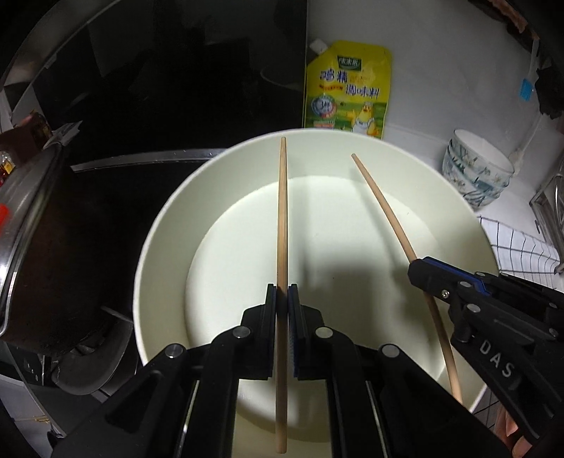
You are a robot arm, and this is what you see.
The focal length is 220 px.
[request] please estimate depth for the spot at (170, 294)
[reply] Approximately 148 mm.
[request] depth of the spot at (146, 206) relative to the spot at (464, 274), how much more
[reply] Approximately 156 mm.
[request] The spot at (442, 142) or the spot at (313, 381), which one's closer?
[reply] The spot at (313, 381).
[request] Hey, which is nearer the camera, the spot at (411, 115) or the spot at (238, 67)?
[reply] The spot at (238, 67).
[request] Estimate how far the spot at (442, 142) lies from the spot at (146, 206) in the physical scene.
[reply] Approximately 487 mm.
[request] Give an estimate of the distance between the spot at (411, 115) and the spot at (464, 274).
[reply] Approximately 298 mm.
